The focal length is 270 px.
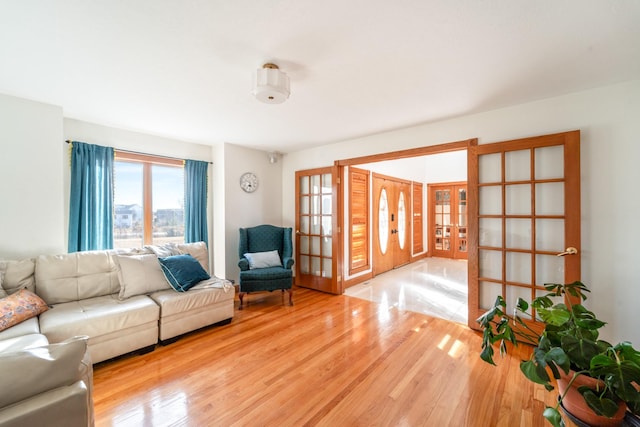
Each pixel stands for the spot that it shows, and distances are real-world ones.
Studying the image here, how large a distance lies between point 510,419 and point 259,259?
3.13 m

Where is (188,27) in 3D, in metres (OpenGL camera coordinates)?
(-0.79, 1.12, -1.62)

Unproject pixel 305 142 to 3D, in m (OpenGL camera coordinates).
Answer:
(-0.23, 1.14, -4.29)

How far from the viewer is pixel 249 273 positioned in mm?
3619

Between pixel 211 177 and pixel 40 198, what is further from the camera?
pixel 211 177

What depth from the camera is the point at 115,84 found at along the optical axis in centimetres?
234

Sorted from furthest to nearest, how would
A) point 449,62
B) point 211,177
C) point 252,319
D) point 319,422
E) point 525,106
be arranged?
point 211,177 → point 252,319 → point 525,106 → point 449,62 → point 319,422

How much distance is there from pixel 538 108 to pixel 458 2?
188 centimetres

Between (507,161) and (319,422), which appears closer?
(319,422)

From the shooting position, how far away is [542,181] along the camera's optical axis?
8.46ft

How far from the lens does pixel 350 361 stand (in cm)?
234

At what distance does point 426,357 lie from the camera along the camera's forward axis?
2.41 meters

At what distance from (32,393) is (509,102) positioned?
3838mm

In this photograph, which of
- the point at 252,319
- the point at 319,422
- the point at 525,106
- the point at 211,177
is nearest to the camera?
the point at 319,422

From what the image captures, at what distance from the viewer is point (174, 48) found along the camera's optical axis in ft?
5.97

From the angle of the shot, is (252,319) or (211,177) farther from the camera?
(211,177)

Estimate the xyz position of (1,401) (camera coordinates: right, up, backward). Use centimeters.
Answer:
(-105, -62, -89)

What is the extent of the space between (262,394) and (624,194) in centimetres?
336

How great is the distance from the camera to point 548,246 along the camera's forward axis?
2.60 metres

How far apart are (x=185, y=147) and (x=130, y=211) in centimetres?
124

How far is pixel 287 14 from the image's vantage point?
1.51 meters

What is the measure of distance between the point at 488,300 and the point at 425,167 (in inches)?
202

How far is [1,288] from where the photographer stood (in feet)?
7.25
